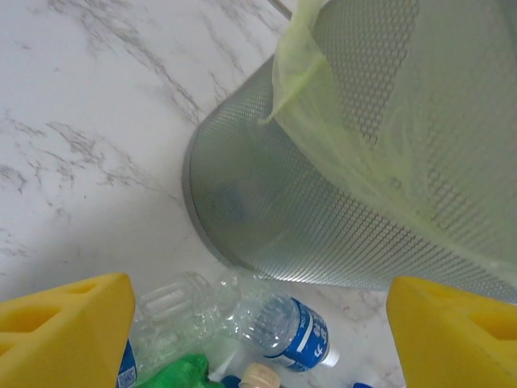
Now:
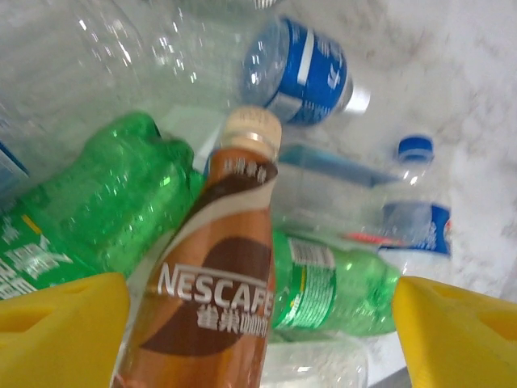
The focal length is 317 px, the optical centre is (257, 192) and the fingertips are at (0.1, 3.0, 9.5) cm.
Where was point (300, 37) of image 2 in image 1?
[304, 325]
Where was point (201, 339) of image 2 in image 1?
out of view
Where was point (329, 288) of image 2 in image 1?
out of view
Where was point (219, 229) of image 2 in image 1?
out of view
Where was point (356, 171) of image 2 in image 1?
out of view
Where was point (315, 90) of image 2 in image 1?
[305, 357]
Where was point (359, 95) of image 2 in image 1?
[332, 356]
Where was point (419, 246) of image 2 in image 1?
out of view
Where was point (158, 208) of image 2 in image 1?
out of view
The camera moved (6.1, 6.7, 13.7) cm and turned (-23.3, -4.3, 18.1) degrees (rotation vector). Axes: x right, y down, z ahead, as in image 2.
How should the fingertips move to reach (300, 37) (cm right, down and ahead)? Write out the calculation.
Same point in image 1: (304, 325)
Lens distortion: small
Without the rotation = (304, 325) rotated by (23.3, 4.3, -18.1) degrees = (342, 169)
Shift in y = 169 - 37 = 132 px
Pixels from centre = 169 - 192 = -23 px
Depth = (focal length * move down - pixels from centre * move ahead) / shift = (317 * 6.7 - (-23) * 13.7) / 132 = (2123.9 - (-315.1)) / 132 = 2439 / 132 = 18.5 cm
Right of the camera = (x - centre x) * depth / focal length = (300 - 257) * 18.5 / 317 = 2.5 cm
Down from the camera = (y - centre y) * depth / focal length = (37 - 192) * 18.5 / 317 = -9.0 cm
From the fingertips = (right, down, depth) - fingertips = (2.5, -9.0, 18.5) - (0.1, 3.0, 9.5) = (2.4, -12.0, 9.0) cm
Between the fingers? no
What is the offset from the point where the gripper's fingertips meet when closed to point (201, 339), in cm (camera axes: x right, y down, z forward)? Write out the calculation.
Same point in image 1: out of view, so can't triangulate
Estimated depth ~ 11.6 cm
Right of the camera = (x - centre x) * depth / focal length = (201 - 257) * 11.6 / 317 = -2.0 cm
Down from the camera = (y - centre y) * depth / focal length = (339 - 192) * 11.6 / 317 = 5.4 cm
From the fingertips = (right, down, depth) - fingertips = (-2.0, 5.4, 11.6) - (0.1, 3.0, 9.5) = (-2.1, 2.4, 2.1) cm
Between the fingers? no
